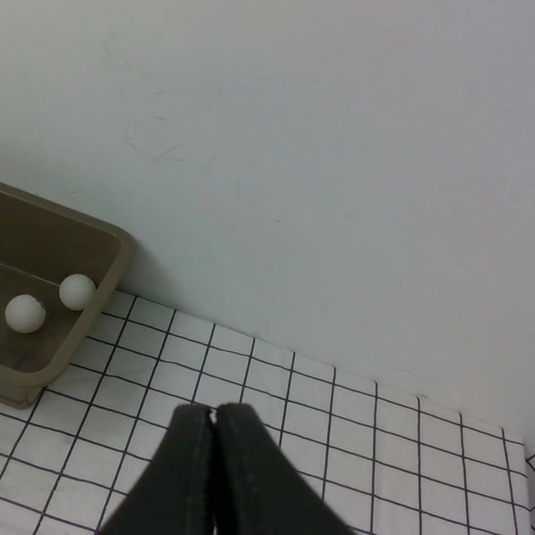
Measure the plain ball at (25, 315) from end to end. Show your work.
Real span ≈ 4.0 cm
Edge pixels: (10, 300), (38, 328)
Apparent span = √((38 - 10)² + (328 - 300)²) = 40 px
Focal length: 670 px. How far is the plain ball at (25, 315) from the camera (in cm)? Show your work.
Depth = focal length · real span / apparent span = 670 · 4.0 / 40 = 67.0 cm
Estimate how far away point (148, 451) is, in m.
0.648
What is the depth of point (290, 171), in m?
0.621
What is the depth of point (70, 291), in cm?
72.8
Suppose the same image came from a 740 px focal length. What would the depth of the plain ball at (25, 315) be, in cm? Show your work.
Depth = focal length · real span / apparent span = 740 · 4.0 / 40 = 74.0 cm
